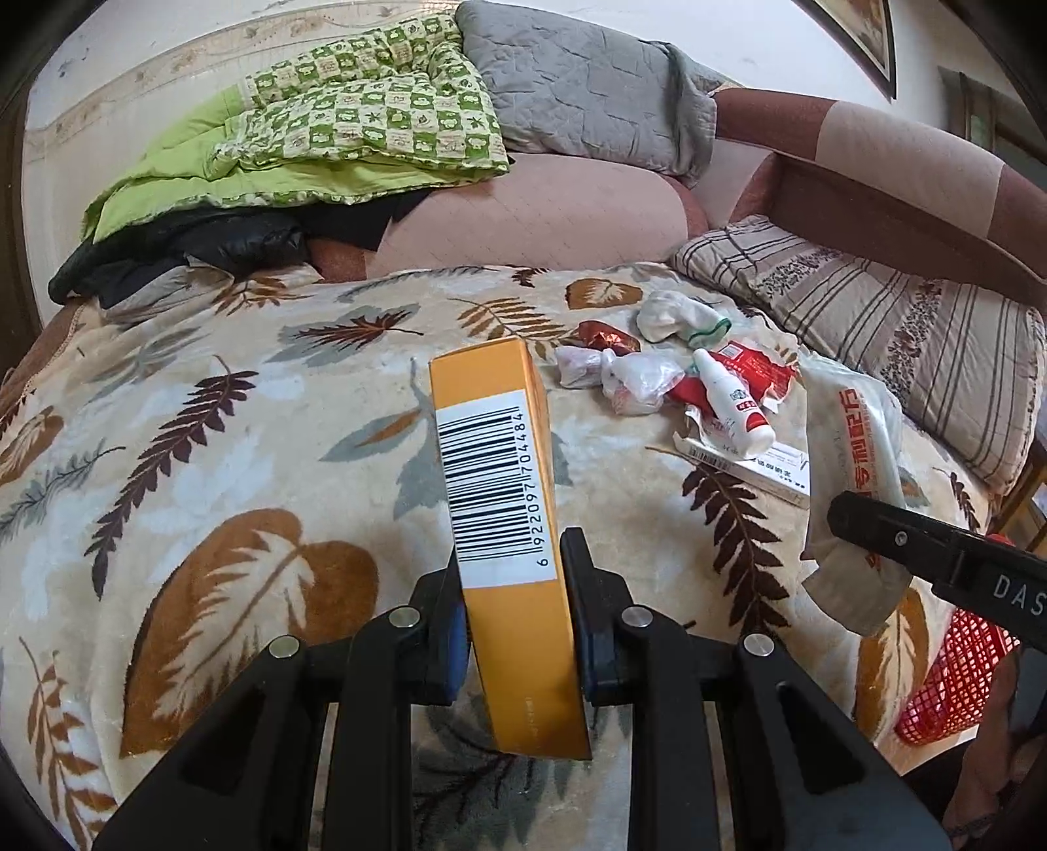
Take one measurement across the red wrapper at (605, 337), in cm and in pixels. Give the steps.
Actual size ≈ 6.0 cm
Edges: (577, 330), (640, 346)
Apparent size = √((640 - 577)² + (346 - 330)²) = 65 px
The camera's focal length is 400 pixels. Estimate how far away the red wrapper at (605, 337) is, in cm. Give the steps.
Depth = focal length · actual size / apparent size = 400 · 6.0 / 65 = 36.9 cm
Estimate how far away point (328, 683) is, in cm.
6.4
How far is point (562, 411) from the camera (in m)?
0.303
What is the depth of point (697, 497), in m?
0.240
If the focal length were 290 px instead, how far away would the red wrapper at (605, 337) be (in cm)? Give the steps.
Depth = focal length · actual size / apparent size = 290 · 6.0 / 65 = 26.8 cm
